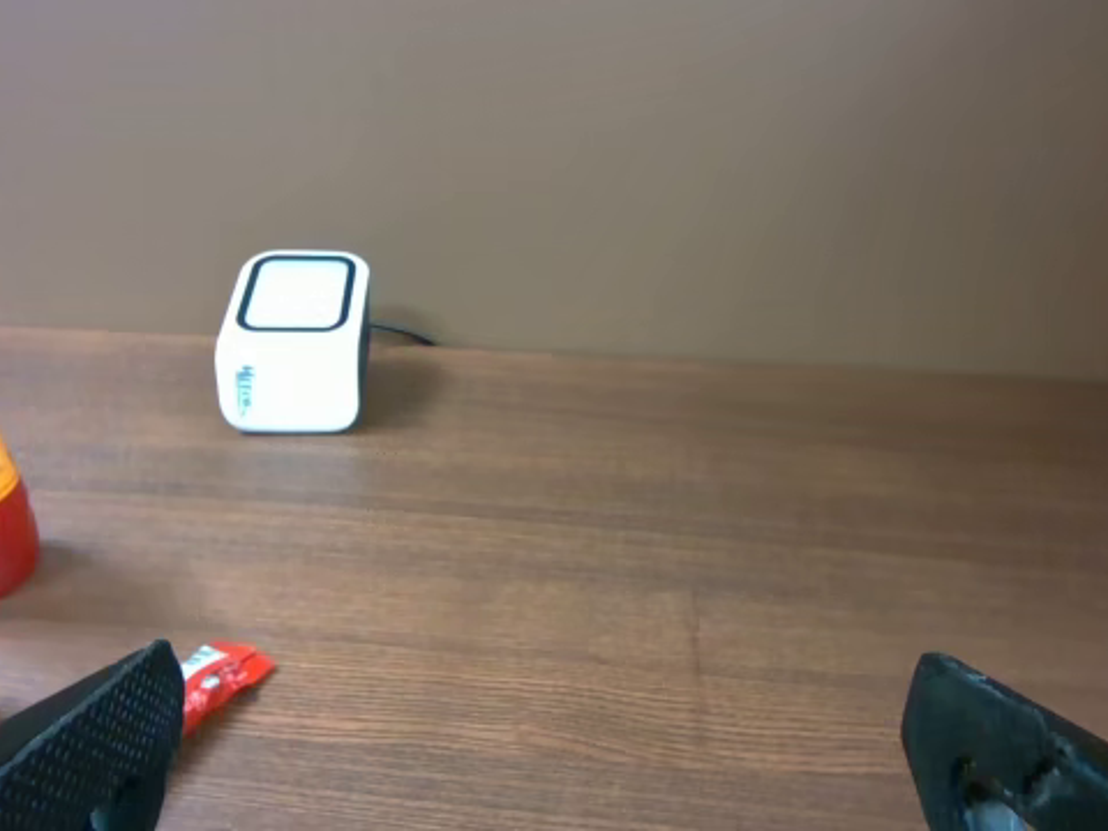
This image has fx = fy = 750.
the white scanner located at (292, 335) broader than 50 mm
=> yes
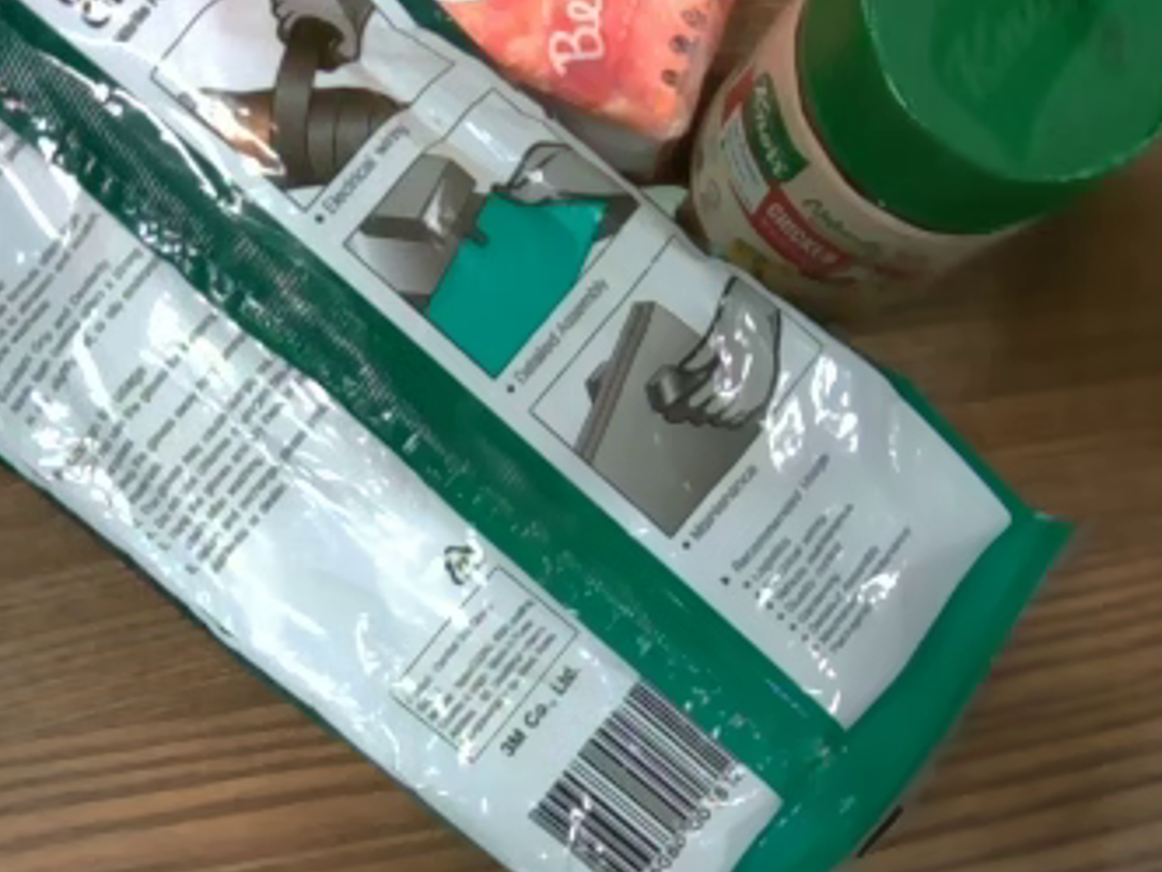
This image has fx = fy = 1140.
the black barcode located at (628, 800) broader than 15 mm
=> yes
